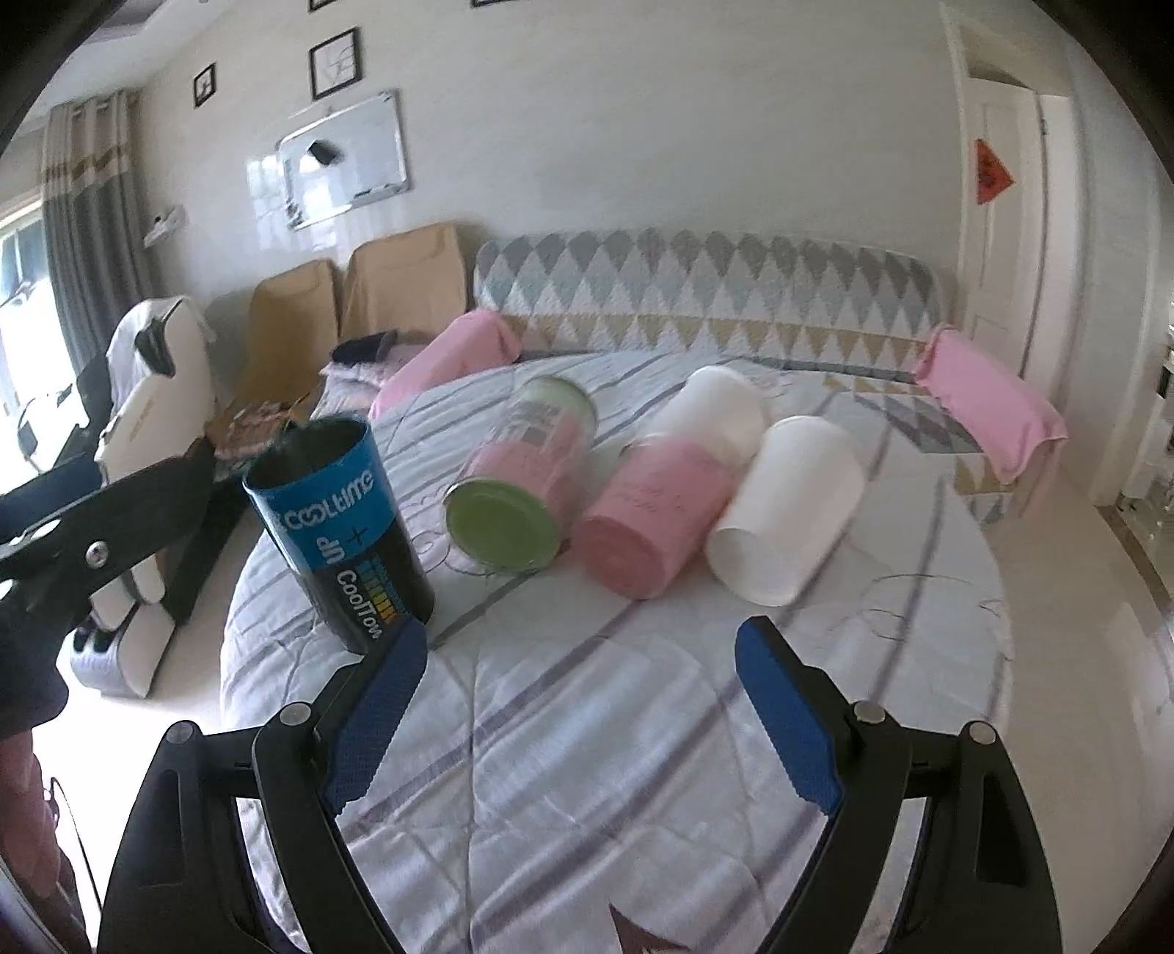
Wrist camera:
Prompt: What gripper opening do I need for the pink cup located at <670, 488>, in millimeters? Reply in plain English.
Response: The real-world width of the pink cup located at <670, 488> is close to 55 mm.

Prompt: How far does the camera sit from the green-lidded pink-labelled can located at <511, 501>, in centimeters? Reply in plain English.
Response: Looking through the camera, the green-lidded pink-labelled can located at <511, 501> is about 22.0 cm away.

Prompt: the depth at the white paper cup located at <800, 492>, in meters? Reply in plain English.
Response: The z-distance from the camera to the white paper cup located at <800, 492> is 0.199 m.

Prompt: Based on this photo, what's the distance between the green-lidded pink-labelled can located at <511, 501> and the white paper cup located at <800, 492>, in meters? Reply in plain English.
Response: Straight-line distance, the green-lidded pink-labelled can located at <511, 501> to the white paper cup located at <800, 492>: 0.141 m.

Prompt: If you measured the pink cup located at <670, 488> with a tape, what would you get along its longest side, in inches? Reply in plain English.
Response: End to end, the pink cup located at <670, 488> spans about 3.5 in.

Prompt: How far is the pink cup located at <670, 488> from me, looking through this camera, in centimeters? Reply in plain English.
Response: The pink cup located at <670, 488> appears at a camera distance of 21.4 cm.

